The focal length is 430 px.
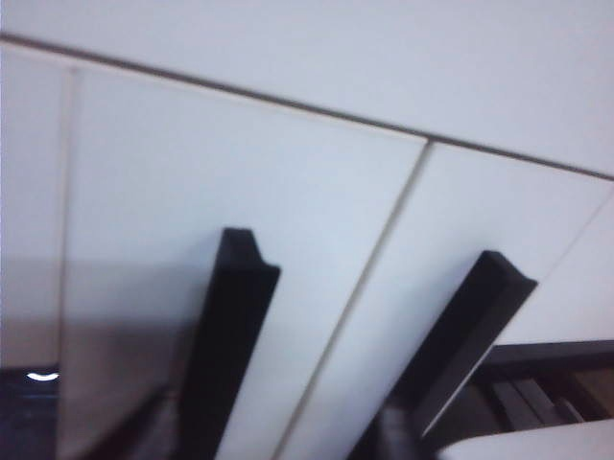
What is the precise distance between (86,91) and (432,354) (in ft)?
0.362

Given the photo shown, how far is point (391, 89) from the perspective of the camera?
8.4 cm

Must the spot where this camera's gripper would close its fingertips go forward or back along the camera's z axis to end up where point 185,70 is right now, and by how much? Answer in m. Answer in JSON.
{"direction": "back", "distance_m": 0.026}

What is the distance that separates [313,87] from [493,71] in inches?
1.51

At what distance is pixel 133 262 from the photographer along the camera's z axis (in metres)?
0.083

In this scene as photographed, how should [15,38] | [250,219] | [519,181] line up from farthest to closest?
[519,181]
[250,219]
[15,38]

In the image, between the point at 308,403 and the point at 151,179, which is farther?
the point at 308,403

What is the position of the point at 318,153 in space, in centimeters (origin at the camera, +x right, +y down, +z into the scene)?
(0.1, -1.5, 8.7)

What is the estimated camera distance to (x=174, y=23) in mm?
65

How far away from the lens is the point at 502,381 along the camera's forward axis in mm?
182

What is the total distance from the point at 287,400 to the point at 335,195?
0.070 m

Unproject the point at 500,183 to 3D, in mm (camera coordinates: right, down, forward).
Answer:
(46, -12, 109)

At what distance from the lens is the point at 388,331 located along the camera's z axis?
123mm

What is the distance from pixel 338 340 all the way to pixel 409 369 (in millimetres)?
32

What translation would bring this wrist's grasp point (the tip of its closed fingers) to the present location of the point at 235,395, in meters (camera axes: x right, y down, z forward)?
(-0.008, -0.002, 0.001)

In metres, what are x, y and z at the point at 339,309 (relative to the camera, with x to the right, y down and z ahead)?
(0.006, 0.020, 0.111)

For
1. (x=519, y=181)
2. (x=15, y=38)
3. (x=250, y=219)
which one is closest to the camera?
(x=15, y=38)

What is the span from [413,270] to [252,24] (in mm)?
70

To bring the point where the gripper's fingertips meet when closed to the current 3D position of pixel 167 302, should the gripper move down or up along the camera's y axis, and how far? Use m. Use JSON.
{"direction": "up", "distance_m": 0.023}

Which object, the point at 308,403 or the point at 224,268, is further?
the point at 308,403

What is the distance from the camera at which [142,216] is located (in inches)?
3.15

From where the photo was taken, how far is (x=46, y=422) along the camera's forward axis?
0.351 feet

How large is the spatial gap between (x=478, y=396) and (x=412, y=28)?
0.507 ft

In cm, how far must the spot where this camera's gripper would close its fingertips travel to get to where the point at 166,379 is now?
2.7

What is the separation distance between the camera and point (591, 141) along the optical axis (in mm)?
111

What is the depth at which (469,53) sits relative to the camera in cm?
8.5

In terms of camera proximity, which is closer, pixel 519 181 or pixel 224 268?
pixel 224 268
